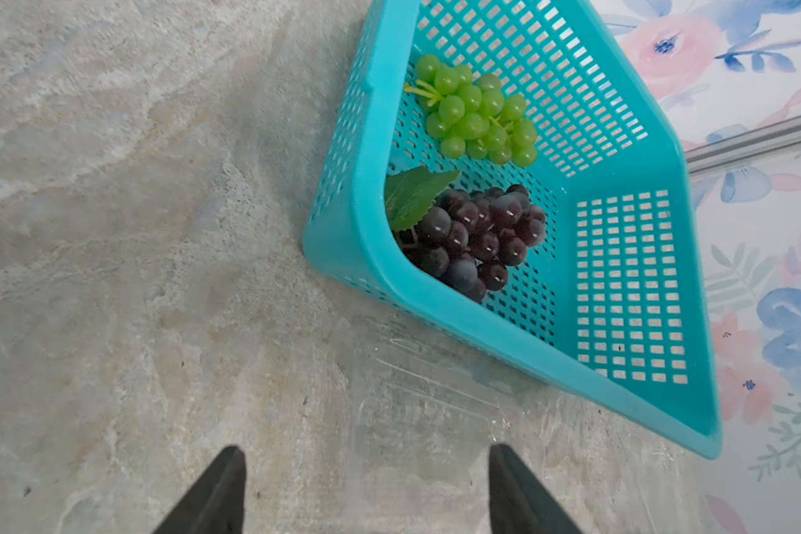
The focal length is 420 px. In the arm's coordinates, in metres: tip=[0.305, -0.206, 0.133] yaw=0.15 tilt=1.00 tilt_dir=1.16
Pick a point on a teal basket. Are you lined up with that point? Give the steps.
Teal basket: pixel (595, 319)
Spot straight below the gripper: (196, 420)
Offset right in the picture ≈ 0.331 m
Offset up in the picture ≈ 0.061 m
Picture right, in the arm's axes = (cos(yaw), sin(yaw)) = (cos(0.15), sin(0.15)) = (0.989, 0.149)
Picture up, in the arm's axes = (-sin(yaw), cos(yaw)) = (-0.149, 0.989)
Move = offset right × picture right + offset up × picture up = 0.331 × (0.989, 0.149) + 0.061 × (-0.149, 0.989) = (0.318, 0.110) m
Target = tip + move = (0.305, -0.206) + (0.318, 0.110) = (0.623, -0.096) m
Length of the move = √(0.318² + 0.110²) = 0.336 m
Lined up (within 0.02 m)? 0.336 ≥ 0.02, so no
